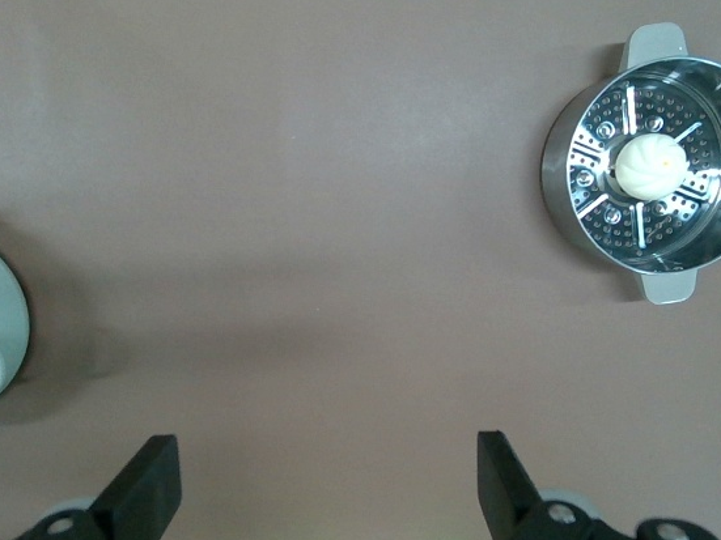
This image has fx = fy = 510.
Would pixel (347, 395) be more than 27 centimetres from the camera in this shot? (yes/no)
Yes

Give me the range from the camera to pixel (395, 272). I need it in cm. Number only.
63.7

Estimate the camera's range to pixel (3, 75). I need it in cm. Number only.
59.2

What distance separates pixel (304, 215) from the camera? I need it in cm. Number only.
62.4

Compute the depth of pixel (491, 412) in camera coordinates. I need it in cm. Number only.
67.0

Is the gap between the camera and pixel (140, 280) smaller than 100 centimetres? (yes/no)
Yes

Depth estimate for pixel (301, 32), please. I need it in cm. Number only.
58.7

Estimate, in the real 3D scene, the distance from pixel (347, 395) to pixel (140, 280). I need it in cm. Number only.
30.1

